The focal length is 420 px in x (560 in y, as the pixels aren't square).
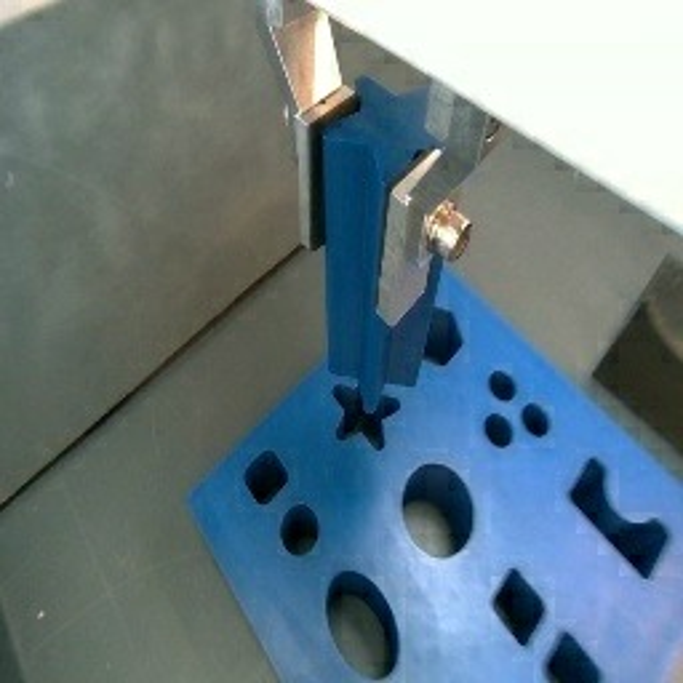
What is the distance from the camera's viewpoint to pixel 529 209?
1.433ft

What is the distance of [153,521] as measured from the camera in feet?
0.977

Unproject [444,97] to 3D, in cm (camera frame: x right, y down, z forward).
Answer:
(2.6, -4.3, 9.6)

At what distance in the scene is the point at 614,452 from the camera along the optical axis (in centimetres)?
26.3

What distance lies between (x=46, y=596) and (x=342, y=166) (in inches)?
11.59

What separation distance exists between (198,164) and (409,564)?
0.938 feet

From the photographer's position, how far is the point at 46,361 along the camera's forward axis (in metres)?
0.305

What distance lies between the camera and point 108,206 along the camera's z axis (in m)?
0.320

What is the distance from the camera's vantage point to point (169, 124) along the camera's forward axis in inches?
13.35

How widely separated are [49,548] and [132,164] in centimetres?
22.1

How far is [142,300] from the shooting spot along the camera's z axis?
0.336m

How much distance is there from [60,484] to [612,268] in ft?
1.644

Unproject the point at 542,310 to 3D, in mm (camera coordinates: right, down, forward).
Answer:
(190, -23, 377)

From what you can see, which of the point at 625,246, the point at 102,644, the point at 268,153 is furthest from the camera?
the point at 625,246

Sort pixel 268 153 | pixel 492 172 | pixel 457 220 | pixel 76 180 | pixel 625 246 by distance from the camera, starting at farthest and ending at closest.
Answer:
pixel 492 172, pixel 625 246, pixel 268 153, pixel 76 180, pixel 457 220

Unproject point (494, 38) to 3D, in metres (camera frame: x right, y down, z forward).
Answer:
(0.028, -0.039, 0.071)

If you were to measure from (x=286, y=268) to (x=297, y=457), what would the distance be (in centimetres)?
17.7

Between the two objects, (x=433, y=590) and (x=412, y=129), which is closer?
(x=412, y=129)

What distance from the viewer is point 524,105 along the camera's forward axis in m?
0.071

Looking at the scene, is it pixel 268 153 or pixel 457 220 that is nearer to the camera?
pixel 457 220

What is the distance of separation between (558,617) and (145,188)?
1.174 ft

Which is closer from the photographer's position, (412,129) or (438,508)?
(412,129)

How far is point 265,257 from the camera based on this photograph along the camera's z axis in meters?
0.388
